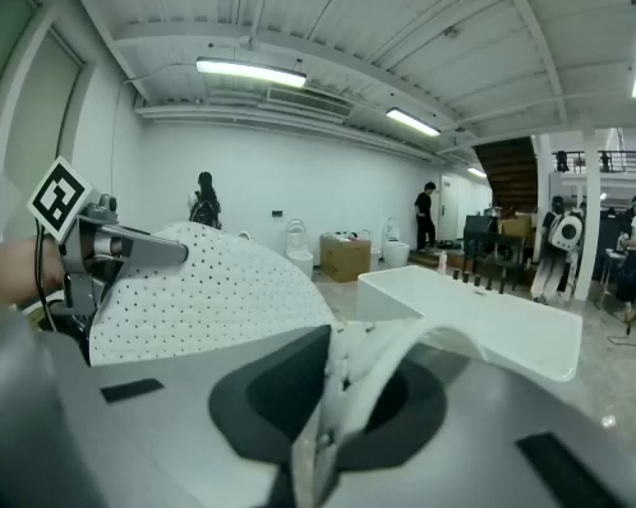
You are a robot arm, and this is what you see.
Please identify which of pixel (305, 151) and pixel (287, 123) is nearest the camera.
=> Pixel (287, 123).
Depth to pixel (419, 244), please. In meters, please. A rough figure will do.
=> Approx. 4.3 meters.
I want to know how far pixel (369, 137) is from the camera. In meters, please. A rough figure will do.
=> Approx. 3.1 meters.
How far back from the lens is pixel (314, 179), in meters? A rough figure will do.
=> Approx. 3.4 meters.
